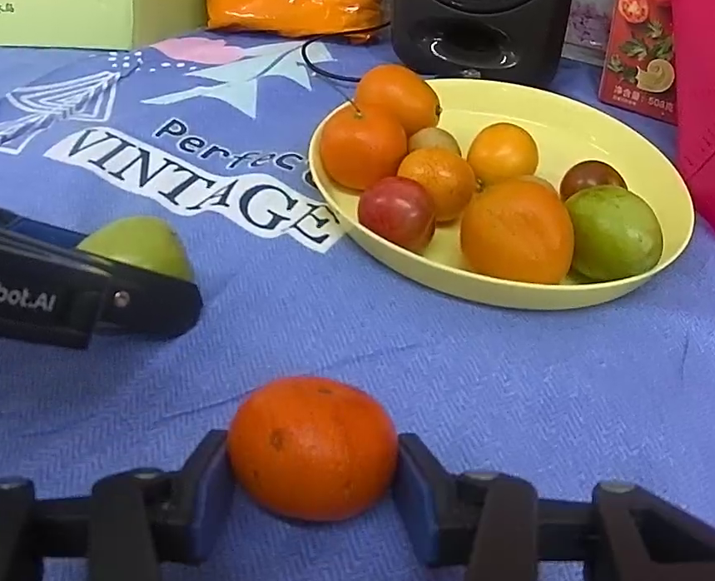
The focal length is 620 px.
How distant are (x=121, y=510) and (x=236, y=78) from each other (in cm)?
36.7

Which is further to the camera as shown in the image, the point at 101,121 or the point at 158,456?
the point at 101,121

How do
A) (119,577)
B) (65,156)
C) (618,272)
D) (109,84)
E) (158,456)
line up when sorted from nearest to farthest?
(119,577) → (158,456) → (618,272) → (65,156) → (109,84)

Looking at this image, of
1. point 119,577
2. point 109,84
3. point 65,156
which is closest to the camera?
point 119,577

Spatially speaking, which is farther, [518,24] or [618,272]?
[518,24]

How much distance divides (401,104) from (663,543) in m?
0.25

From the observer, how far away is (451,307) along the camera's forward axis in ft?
0.75

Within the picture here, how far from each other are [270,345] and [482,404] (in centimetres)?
7.3

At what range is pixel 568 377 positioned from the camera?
0.20 metres

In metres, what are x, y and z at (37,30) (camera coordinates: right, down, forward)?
(-0.290, -0.244, 0.480)

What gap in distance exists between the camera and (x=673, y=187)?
0.28m

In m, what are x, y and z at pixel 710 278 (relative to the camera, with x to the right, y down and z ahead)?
(0.163, -0.006, 0.251)

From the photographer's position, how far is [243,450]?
123 mm

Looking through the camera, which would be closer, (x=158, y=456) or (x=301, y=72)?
(x=158, y=456)

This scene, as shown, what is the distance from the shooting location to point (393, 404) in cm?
19.0

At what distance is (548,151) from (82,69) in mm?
340

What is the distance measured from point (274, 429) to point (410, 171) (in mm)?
163

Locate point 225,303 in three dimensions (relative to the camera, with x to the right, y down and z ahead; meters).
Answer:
(-0.048, 0.005, 0.223)

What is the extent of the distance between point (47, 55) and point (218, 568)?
1.578 ft

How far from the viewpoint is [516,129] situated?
284mm

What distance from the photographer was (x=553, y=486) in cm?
16.7

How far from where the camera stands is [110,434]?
6.73 inches

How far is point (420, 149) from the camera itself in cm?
26.8
